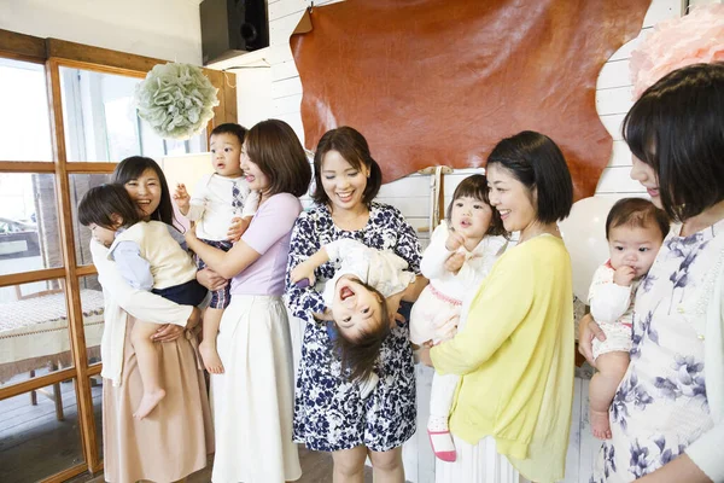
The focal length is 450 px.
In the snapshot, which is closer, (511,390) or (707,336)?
(707,336)

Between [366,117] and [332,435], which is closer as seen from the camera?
[332,435]

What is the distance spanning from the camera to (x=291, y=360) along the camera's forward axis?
181 cm

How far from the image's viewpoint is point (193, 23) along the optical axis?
127 inches

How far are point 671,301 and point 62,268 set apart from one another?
2.65 metres

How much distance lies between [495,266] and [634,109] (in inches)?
18.5

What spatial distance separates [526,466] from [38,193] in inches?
99.7

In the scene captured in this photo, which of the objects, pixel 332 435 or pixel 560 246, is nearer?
pixel 560 246

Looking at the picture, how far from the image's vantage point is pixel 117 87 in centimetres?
269

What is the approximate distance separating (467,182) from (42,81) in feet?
7.40

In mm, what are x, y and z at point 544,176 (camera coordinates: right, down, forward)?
(440, -155, 1080)

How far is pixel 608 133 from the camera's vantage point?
5.32 ft

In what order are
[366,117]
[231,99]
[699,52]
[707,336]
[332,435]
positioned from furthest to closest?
[231,99] > [366,117] > [332,435] > [699,52] > [707,336]

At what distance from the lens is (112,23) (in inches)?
109

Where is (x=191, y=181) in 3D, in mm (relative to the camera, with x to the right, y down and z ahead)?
(-973, -340, 2557)

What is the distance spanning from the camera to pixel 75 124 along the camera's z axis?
250 centimetres

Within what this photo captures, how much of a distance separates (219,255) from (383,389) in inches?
29.9

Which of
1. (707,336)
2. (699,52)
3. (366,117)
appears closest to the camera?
(707,336)

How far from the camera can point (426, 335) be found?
1.40m

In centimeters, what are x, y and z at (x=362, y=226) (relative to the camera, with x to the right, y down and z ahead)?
(0, -5, 157)

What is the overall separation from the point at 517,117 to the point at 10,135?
7.93ft

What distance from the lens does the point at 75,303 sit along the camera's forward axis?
238 centimetres

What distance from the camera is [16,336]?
7.41 feet
